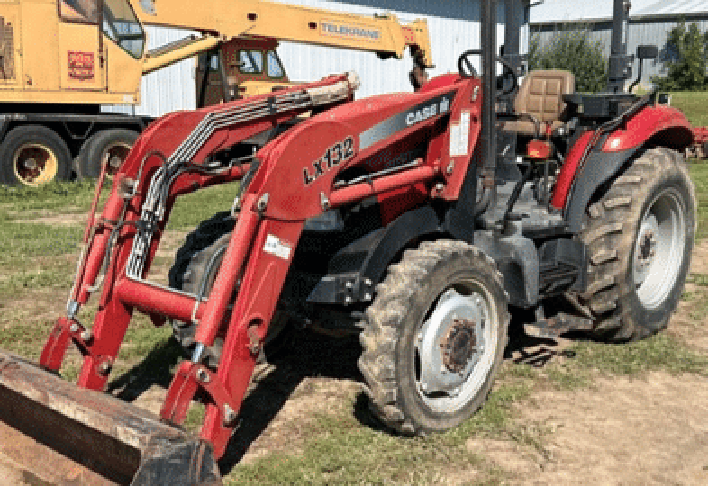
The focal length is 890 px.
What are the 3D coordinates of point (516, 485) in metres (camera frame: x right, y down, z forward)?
(0.64, 0.96, 3.49)

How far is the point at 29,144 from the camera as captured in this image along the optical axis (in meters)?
11.3

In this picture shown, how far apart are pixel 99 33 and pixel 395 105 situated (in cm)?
877

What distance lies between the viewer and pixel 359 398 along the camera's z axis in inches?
171

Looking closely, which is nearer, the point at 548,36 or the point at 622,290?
the point at 622,290

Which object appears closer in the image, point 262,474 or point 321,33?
point 262,474

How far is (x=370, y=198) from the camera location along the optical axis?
12.9 ft

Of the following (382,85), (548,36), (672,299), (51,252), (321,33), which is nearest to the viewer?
(672,299)

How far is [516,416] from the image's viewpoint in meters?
4.15

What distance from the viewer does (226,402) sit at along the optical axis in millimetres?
3153

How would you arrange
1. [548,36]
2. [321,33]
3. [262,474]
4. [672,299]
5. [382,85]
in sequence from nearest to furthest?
[262,474] < [672,299] < [321,33] < [382,85] < [548,36]

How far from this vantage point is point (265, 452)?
3783 millimetres

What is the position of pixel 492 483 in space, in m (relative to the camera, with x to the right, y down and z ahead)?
(0.55, 0.95, 3.49)

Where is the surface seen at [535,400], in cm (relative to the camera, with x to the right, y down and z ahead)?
(90, 78, 435)

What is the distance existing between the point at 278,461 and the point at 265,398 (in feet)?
2.45

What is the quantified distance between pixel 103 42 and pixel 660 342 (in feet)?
28.9

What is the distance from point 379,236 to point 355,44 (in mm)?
8670

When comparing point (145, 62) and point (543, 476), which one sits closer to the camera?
point (543, 476)

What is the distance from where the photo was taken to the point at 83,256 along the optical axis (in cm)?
371

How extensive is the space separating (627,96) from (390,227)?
2.22m

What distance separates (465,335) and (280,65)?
1042cm

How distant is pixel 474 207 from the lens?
435cm

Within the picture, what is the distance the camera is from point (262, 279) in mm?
3256
